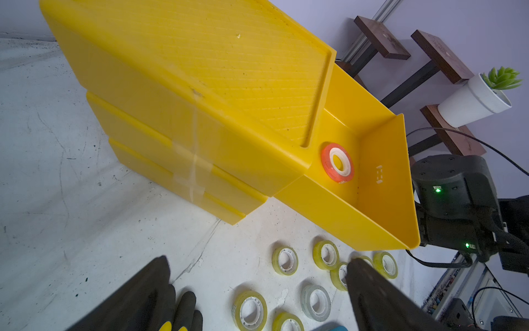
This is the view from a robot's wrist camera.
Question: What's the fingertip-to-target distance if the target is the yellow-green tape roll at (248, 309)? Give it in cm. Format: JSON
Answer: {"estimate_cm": 24.1}

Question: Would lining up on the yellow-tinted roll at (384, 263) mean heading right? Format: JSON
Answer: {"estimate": true}

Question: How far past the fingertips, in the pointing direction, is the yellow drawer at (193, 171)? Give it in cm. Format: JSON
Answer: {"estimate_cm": 11.8}

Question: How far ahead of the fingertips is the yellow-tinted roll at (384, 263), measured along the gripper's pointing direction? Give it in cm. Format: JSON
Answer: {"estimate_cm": 19.8}

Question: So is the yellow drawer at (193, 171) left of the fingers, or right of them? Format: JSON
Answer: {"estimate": "left"}

